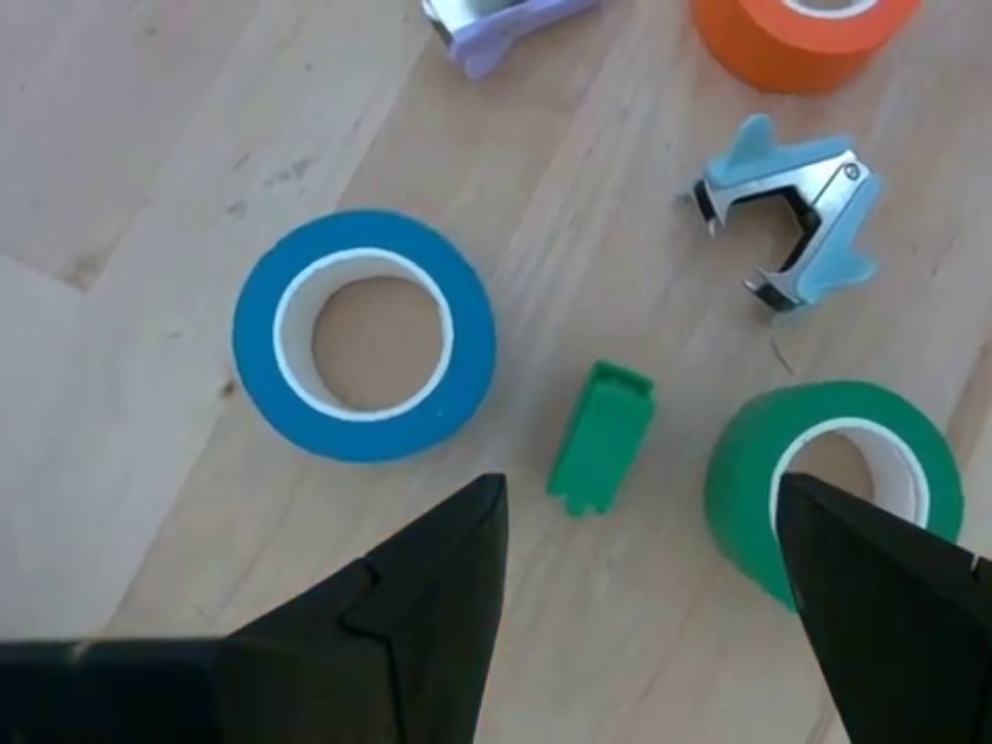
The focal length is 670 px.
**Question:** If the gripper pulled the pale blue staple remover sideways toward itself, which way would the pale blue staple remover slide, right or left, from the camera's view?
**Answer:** left

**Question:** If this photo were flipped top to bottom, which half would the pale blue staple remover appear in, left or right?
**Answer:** right

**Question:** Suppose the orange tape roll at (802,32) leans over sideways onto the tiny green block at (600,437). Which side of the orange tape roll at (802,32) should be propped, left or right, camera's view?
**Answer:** left

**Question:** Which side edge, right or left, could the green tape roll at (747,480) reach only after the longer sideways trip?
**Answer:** left

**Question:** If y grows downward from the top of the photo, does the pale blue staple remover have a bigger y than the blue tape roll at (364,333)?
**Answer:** no

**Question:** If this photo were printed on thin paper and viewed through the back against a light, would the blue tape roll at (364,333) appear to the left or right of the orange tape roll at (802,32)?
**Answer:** right

